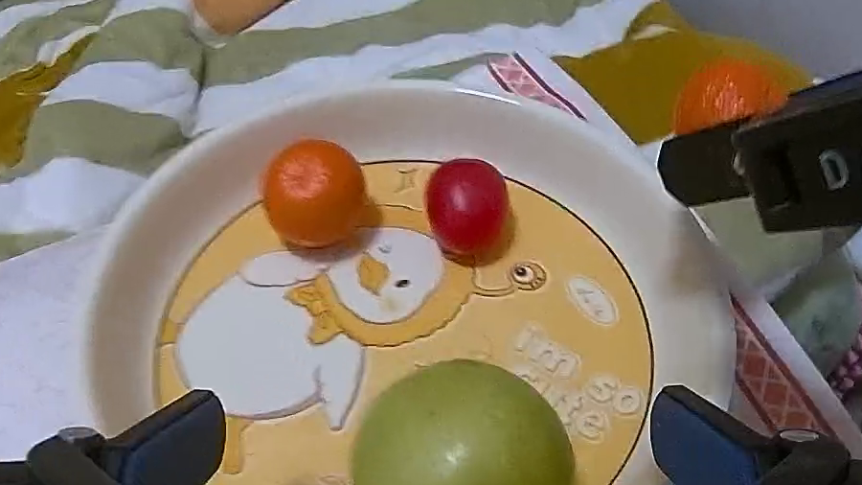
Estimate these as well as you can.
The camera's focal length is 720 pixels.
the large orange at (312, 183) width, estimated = 3.5 centimeters
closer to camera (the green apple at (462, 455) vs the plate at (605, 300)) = The green apple
